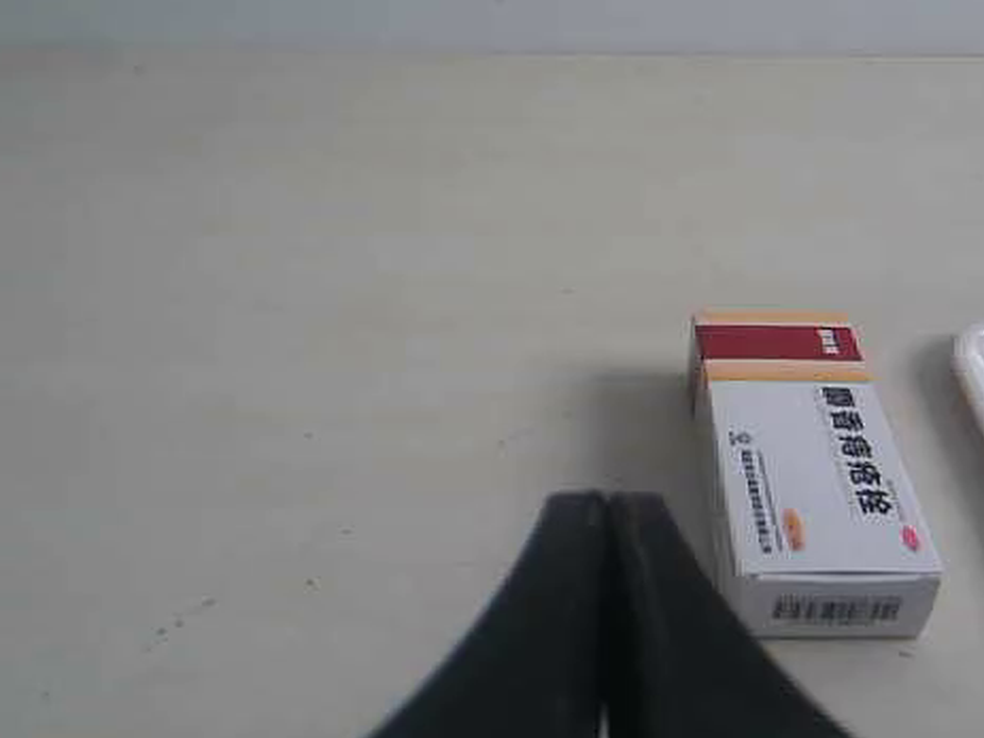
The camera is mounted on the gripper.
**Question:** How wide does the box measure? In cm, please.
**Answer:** About 6.1 centimeters

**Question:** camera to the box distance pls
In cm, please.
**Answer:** About 32.9 centimeters

